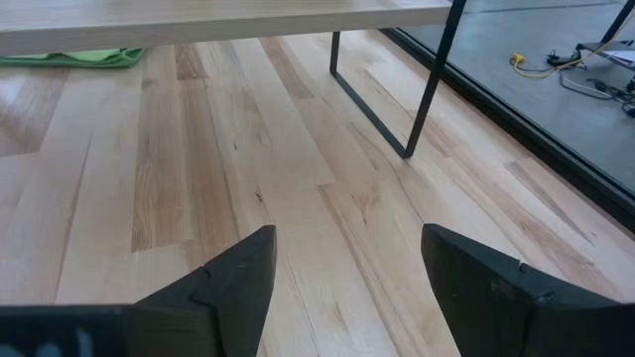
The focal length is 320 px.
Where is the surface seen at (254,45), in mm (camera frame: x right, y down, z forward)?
(-102, -215, 510)

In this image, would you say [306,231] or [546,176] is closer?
[306,231]

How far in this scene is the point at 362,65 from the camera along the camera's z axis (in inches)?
19.07

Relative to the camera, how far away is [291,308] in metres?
0.21

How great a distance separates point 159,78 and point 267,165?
0.733ft

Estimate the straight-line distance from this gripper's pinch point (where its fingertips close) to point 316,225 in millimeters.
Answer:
156

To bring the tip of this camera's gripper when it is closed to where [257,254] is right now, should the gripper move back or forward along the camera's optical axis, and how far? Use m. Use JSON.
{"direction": "back", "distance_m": 0.026}

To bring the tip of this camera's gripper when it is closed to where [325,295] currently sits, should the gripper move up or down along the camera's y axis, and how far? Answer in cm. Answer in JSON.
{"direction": "down", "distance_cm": 6.1}

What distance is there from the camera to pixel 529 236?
0.885ft

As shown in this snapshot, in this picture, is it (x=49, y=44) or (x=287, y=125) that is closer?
(x=49, y=44)

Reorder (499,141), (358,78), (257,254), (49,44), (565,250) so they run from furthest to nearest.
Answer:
(358,78)
(499,141)
(565,250)
(49,44)
(257,254)

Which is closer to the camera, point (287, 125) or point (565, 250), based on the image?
point (565, 250)

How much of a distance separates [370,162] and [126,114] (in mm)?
274

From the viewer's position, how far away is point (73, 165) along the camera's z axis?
297 millimetres

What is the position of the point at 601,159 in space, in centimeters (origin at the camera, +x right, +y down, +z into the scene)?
(154.7, -11.6, 174.0)

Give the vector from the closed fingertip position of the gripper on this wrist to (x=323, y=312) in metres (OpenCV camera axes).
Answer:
(-0.007, 0.069, 0.104)

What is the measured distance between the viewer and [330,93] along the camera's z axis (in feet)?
1.37

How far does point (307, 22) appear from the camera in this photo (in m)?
0.20

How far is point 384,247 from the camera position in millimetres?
253

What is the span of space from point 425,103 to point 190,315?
0.914 feet

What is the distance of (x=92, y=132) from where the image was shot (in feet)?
1.09

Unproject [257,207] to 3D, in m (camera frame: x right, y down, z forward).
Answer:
(-0.052, 0.023, 0.274)

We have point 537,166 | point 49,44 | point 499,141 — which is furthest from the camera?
point 499,141

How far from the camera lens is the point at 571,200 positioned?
305mm

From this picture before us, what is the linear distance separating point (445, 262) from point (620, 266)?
26.8 cm

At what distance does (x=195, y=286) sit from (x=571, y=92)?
2959 millimetres

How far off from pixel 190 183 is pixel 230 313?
0.24 meters
